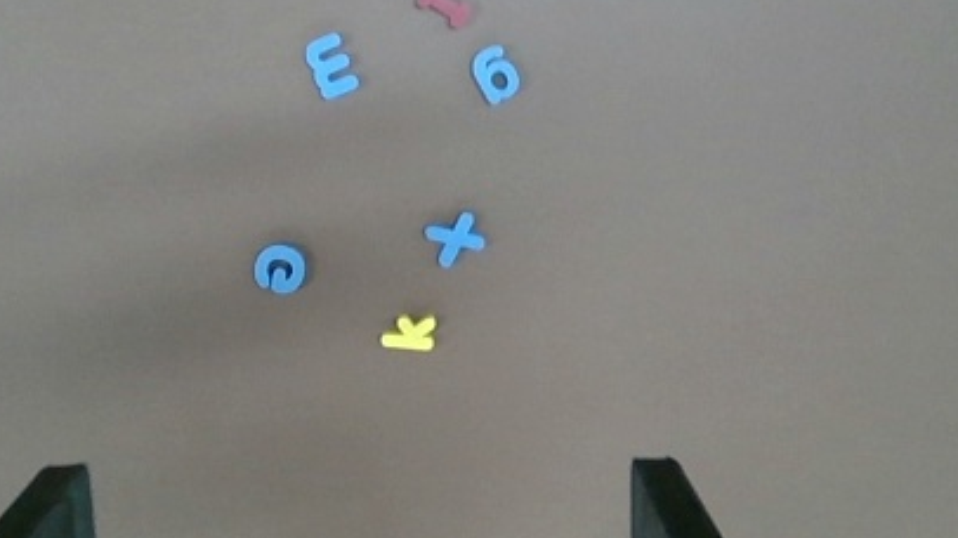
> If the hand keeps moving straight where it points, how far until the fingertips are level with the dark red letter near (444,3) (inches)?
16.1 in
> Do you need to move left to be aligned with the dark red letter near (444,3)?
no
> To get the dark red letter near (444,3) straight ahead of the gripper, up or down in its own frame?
up
